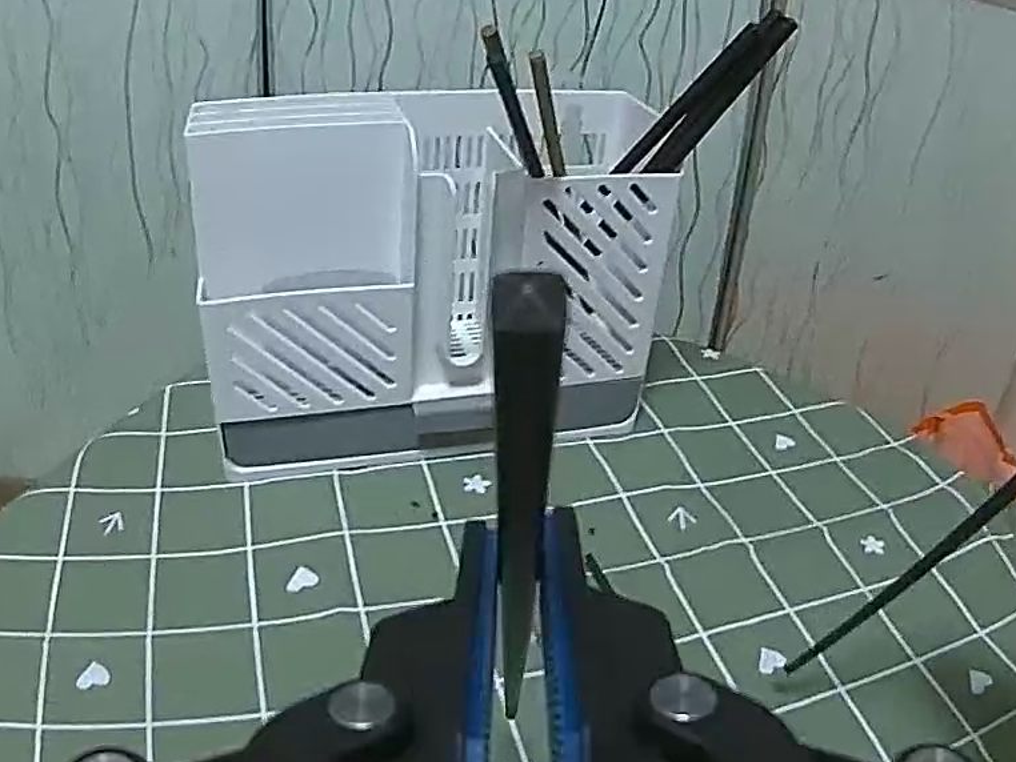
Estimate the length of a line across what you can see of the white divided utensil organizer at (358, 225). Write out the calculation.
True size: about 23.6 cm
Edge pixels: (200, 272), (667, 253)
Apparent size = sqrt((667 - 200)^2 + (272 - 253)^2) = 467 px
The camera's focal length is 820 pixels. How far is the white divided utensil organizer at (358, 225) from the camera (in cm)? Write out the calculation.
Depth = focal length * true size / apparent size = 820 * 23.6 / 467 = 41.4 cm
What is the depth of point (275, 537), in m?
0.39
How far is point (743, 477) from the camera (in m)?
0.46
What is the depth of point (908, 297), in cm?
83.3
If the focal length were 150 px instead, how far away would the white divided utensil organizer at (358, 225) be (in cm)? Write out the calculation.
Depth = focal length * true size / apparent size = 150 * 23.6 / 467 = 7.6 cm
